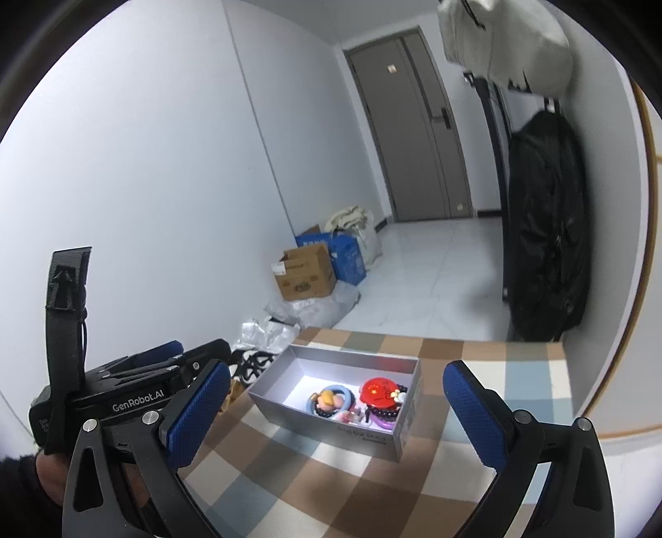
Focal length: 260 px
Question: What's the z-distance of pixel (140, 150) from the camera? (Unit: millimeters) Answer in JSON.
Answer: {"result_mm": 676}

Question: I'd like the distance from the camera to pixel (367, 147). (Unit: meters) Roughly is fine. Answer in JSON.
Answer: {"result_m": 2.28}

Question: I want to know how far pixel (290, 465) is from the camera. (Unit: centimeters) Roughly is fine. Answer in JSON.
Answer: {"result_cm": 23}

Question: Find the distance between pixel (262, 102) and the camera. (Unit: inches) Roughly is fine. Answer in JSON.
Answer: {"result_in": 46}

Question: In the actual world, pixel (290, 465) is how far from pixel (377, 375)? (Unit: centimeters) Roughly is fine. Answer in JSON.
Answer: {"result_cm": 15}

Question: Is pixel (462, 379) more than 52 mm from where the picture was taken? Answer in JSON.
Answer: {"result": true}

